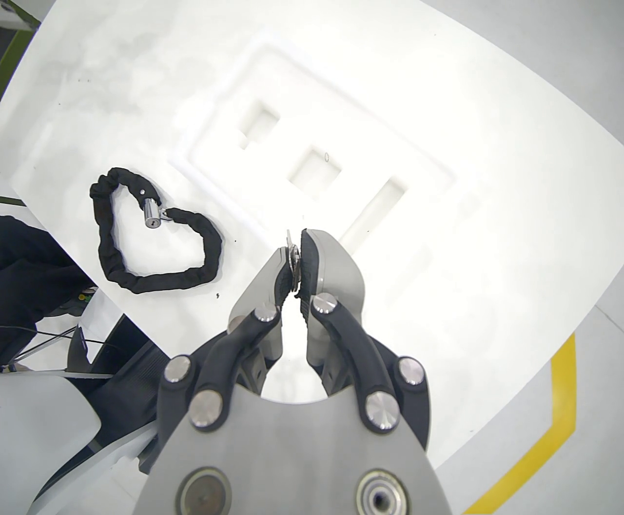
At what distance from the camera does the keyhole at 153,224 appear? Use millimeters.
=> Approximately 301 millimeters
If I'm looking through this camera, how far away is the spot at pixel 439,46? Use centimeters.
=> Approximately 26.7 centimeters
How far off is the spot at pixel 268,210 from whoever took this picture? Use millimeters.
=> Approximately 277 millimeters
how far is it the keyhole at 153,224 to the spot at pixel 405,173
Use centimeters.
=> Approximately 31.7 centimeters
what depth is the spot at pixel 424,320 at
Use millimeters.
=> Approximately 285 millimeters
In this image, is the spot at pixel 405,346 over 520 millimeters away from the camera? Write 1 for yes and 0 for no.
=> 0
